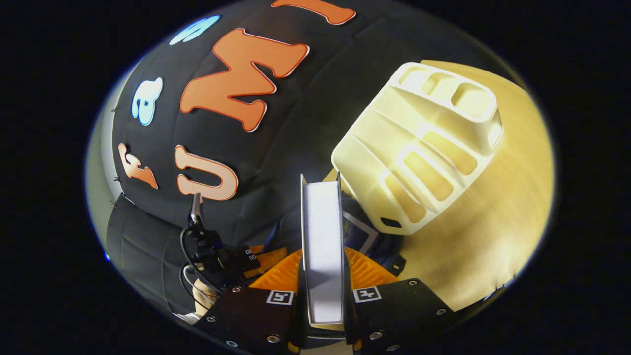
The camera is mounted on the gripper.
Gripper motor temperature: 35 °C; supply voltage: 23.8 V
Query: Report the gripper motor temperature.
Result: The gripper motor temperature is 35 °C.
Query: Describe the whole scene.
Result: A fisheye view shows a gripper with orange parts and square markers holding an upright, book-like object. A cream plastic object with several slots rests on a pale wooden surface to the right. On the left, a black surface is decorated with large orange and light blue letters.
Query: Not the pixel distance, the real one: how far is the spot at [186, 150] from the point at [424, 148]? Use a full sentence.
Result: The real-world distance between the spot at [186, 150] and the point at [424, 148] is approximately 755 millimetres.
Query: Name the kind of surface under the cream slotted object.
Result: A pale wooden tabletop
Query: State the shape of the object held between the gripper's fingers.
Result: A thin rectangular block
